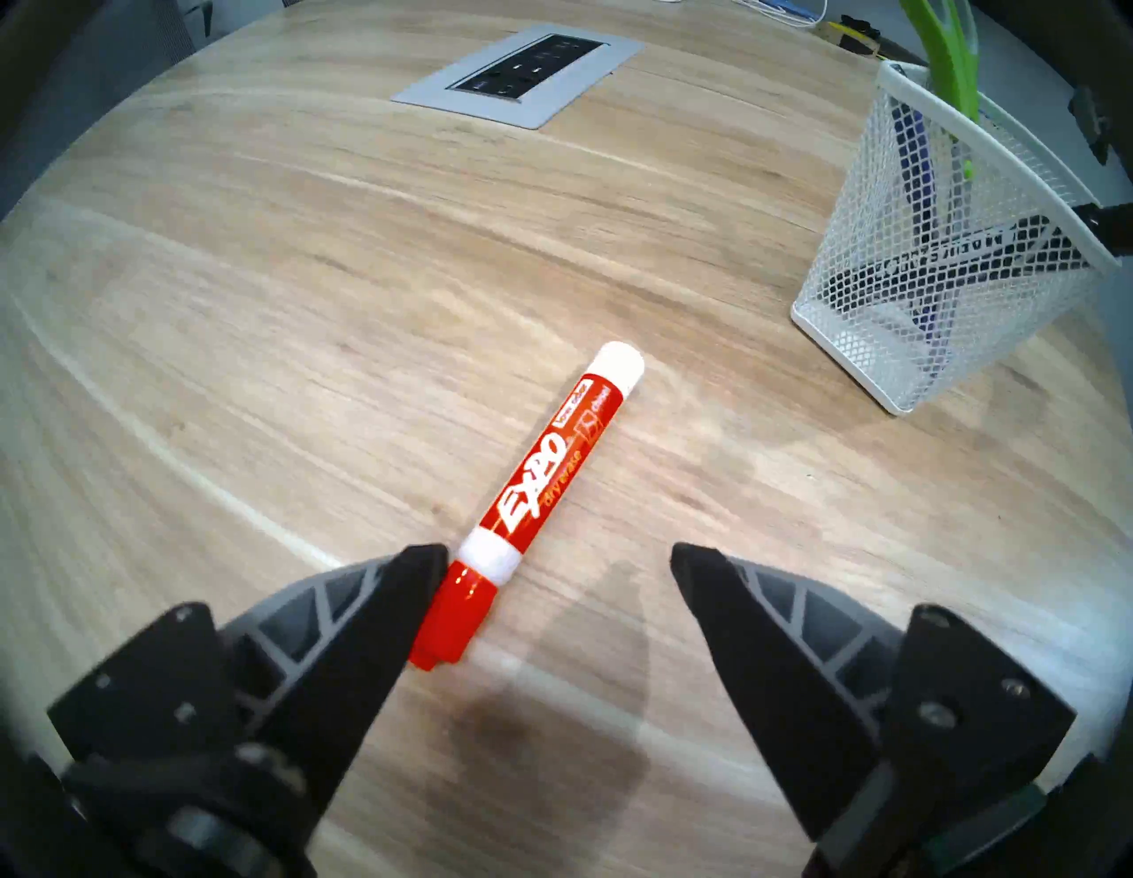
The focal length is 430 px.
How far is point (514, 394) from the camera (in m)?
0.162
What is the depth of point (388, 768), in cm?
10.3
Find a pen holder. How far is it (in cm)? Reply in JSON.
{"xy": [953, 248], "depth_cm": 11.3}
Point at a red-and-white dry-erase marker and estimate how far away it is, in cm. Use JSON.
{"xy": [489, 556], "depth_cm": 12.0}
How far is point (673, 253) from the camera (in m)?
0.208
